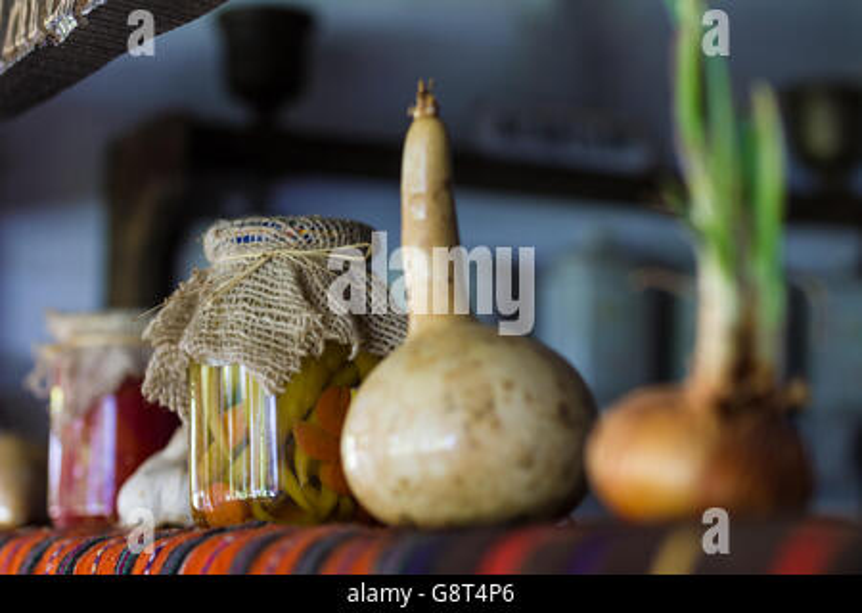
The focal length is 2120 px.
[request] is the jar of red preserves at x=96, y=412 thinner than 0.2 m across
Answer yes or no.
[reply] yes
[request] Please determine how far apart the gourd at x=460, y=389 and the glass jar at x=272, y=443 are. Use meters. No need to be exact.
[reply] 0.16
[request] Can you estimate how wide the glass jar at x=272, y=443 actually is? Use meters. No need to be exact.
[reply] 0.08
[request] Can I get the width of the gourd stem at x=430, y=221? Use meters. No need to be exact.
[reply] 0.02
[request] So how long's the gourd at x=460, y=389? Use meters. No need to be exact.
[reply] 0.14
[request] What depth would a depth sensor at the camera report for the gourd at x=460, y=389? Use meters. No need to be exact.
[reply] 0.69
